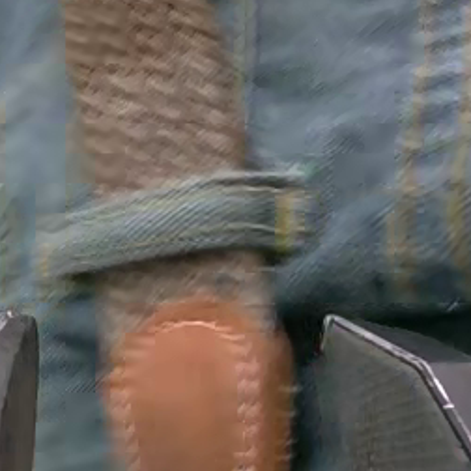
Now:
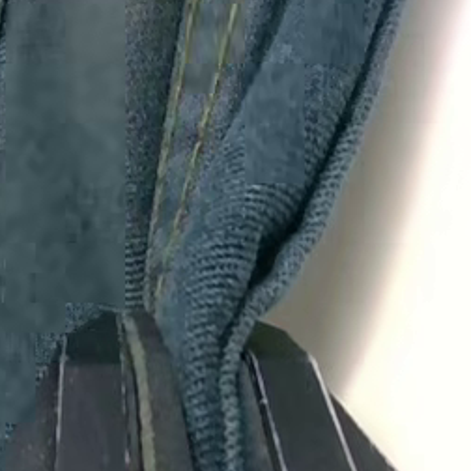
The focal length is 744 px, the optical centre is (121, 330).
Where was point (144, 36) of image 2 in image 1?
out of view
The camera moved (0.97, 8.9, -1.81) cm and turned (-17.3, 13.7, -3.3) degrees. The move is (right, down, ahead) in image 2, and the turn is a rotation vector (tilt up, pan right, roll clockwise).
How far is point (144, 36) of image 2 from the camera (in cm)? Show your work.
Match in image 1: out of view, so can't triangulate
Depth ≈ 10.4 cm
